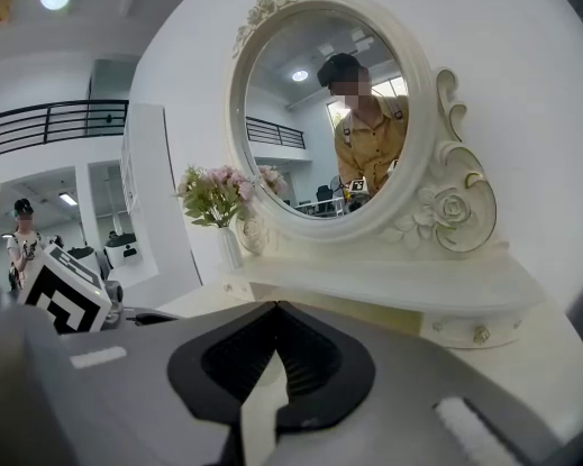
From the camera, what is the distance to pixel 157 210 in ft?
2.770

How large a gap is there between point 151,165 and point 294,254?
1.044 m

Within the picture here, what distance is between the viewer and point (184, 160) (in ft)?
2.460

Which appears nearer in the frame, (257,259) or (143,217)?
(257,259)

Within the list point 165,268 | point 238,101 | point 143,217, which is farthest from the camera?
point 165,268

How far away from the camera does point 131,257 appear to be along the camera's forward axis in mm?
1569

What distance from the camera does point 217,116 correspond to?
0.487 m

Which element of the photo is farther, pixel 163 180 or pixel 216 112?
pixel 163 180

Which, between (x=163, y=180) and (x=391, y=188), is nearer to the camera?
(x=391, y=188)

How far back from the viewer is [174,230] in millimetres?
933

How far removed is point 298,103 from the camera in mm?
358

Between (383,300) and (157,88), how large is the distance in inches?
70.55

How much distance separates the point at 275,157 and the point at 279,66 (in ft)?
0.860

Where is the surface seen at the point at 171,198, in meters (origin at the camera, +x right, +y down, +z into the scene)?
(-0.764, -0.213, 0.911)

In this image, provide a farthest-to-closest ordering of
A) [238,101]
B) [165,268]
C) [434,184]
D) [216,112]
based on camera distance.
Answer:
[165,268] > [216,112] > [238,101] > [434,184]

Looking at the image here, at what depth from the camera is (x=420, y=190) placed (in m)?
0.247

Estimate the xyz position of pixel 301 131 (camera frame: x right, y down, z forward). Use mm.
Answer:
(29, -252, 382)

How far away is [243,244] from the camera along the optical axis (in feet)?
1.810

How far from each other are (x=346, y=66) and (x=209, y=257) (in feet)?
3.212

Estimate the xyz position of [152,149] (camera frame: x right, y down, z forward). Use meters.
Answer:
(-0.875, -0.515, 0.791)

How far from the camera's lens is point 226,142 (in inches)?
18.30

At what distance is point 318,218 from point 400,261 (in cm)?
20.2

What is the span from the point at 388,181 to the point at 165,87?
4.710ft
